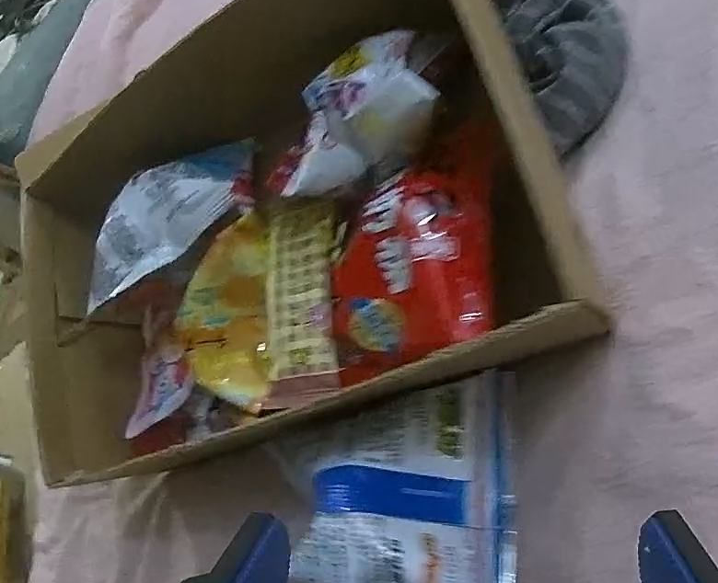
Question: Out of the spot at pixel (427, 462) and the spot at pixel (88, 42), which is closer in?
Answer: The spot at pixel (427, 462).

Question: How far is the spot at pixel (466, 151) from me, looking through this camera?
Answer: 23.3cm.

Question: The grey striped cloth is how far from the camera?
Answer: 25.5cm.

